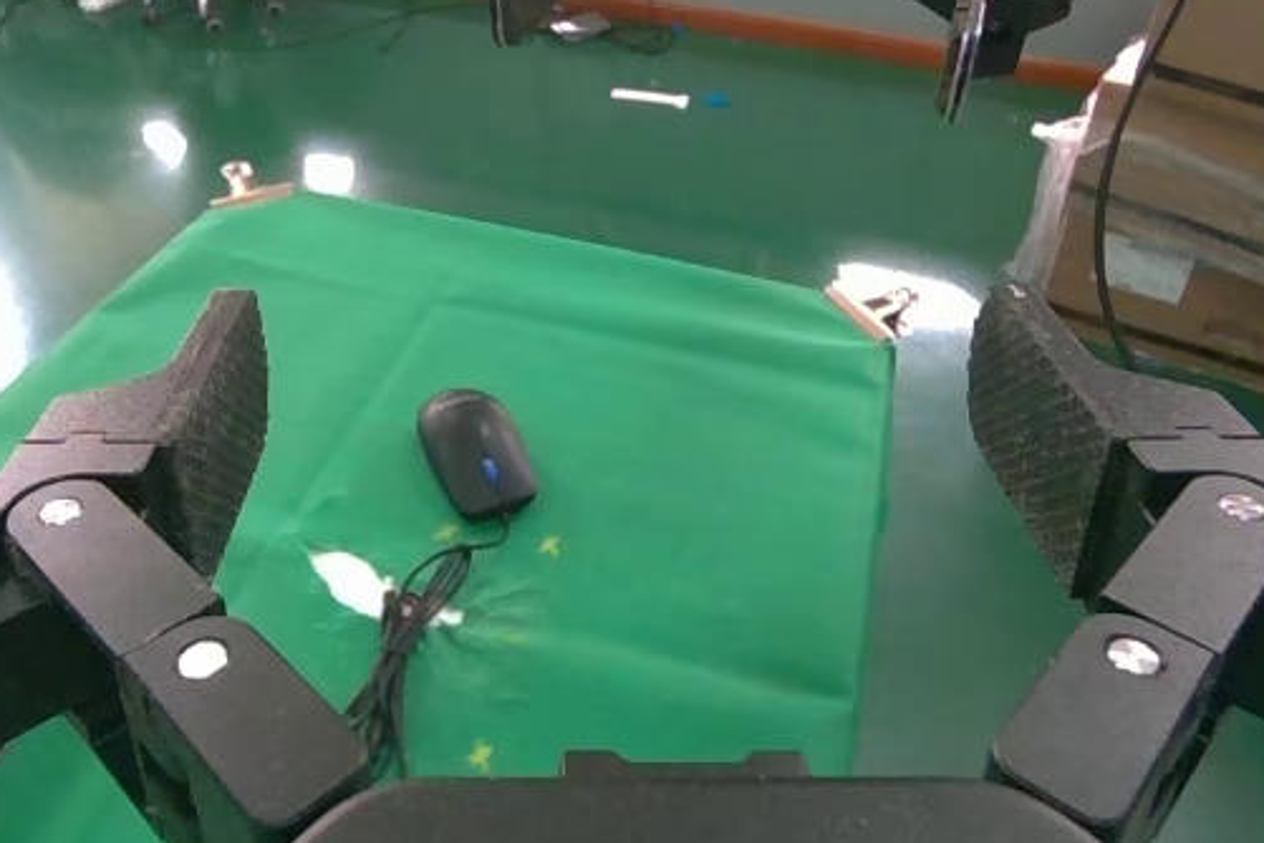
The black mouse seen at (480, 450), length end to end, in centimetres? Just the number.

8.4

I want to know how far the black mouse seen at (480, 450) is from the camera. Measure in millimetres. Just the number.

670

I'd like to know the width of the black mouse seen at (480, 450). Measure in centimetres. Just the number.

5.7

